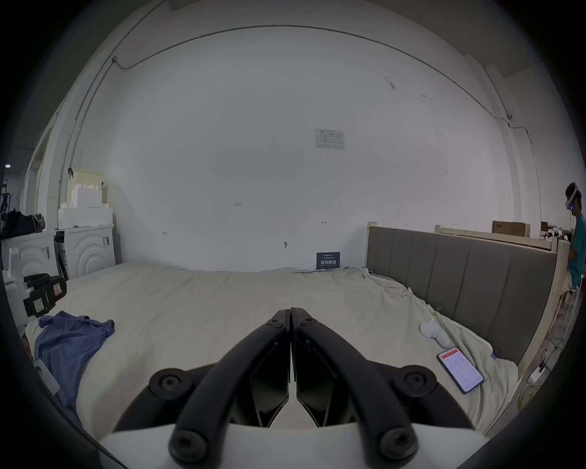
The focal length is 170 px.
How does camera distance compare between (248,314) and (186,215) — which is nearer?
(248,314)

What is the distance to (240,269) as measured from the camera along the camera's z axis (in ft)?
3.96

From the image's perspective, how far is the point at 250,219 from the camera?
46.63 inches

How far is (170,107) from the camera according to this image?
3.379ft

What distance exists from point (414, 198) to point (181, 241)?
1.96 m

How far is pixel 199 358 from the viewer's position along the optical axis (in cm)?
33.8

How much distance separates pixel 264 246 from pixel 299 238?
25.4 centimetres

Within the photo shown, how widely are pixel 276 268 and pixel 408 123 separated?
5.799ft

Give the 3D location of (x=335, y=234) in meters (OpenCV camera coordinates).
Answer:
(0.303, -0.007, 1.233)

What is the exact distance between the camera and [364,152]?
1.19 metres

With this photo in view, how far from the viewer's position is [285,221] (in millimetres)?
1203

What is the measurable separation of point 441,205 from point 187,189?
2251 mm

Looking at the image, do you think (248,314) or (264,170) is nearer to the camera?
(248,314)

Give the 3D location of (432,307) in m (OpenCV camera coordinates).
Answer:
(0.512, 0.268, 0.467)

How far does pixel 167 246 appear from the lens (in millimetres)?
1154

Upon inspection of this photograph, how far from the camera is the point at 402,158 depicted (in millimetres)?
1209

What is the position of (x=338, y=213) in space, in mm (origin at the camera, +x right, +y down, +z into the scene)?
(329, -155, 1222)

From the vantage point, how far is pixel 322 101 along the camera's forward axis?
44.30 inches

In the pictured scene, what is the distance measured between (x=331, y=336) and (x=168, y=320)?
657 millimetres

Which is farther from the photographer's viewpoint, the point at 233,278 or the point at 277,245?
the point at 277,245

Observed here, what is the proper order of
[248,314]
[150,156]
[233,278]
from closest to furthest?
[248,314], [233,278], [150,156]

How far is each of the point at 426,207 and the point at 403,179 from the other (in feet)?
1.21

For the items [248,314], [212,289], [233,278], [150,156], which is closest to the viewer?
[248,314]
